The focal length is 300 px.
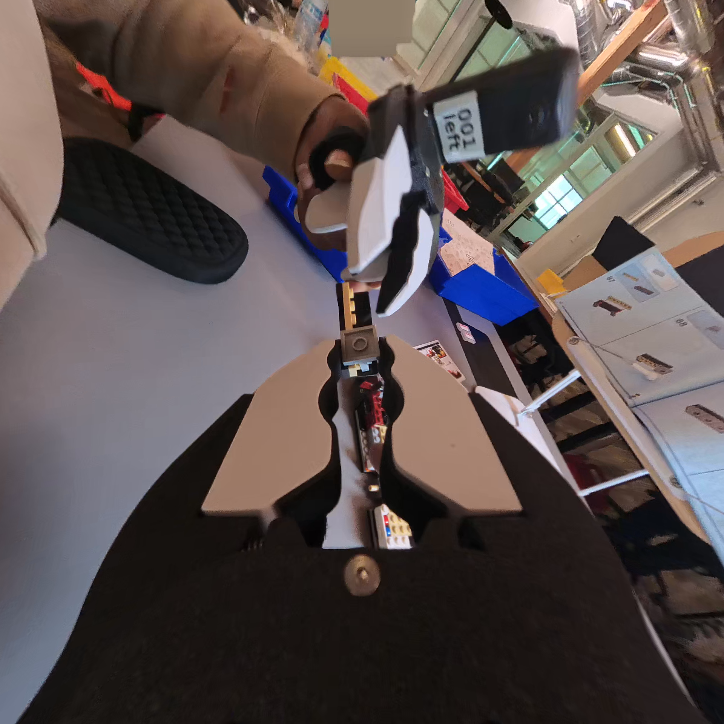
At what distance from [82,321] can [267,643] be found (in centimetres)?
26.7

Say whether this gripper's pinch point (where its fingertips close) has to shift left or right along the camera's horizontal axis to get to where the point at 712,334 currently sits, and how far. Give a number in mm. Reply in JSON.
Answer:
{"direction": "right", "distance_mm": 398}

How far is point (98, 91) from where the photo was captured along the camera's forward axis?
135.7cm

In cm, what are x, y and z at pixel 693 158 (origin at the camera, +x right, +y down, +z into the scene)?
(422.9, -259.9, 387.3)

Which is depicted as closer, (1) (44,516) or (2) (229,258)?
(1) (44,516)

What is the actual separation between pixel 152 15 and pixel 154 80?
0.129 feet

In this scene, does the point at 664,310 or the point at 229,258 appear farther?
the point at 664,310

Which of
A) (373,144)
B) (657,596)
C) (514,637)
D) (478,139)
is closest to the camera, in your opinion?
(514,637)

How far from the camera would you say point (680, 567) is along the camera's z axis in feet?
4.796

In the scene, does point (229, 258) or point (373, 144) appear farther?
point (229, 258)

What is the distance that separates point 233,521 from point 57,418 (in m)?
0.196

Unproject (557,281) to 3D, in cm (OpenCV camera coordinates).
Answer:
(138.9, -56.8, 215.4)

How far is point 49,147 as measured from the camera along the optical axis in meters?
0.180

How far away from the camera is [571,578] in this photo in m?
0.052

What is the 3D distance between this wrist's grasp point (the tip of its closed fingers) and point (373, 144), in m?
0.098

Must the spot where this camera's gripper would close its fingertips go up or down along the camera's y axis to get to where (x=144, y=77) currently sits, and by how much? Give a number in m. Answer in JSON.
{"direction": "up", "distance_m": 0.232}

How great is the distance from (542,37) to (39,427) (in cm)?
737.5

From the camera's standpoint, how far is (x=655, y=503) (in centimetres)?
159.7

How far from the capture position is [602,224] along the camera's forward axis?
4467 millimetres

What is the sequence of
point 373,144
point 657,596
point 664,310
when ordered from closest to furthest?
point 373,144
point 664,310
point 657,596

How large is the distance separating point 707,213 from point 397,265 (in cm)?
578.3

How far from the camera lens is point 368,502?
0.888ft

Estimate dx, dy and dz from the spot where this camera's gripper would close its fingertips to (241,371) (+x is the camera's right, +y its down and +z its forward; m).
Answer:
(-0.107, 0.017, 0.128)

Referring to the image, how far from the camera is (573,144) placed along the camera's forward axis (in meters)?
4.931

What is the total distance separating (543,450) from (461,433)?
0.544m

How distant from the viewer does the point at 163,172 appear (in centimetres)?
33.3

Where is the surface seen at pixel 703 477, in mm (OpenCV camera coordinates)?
(332, 112, 295)
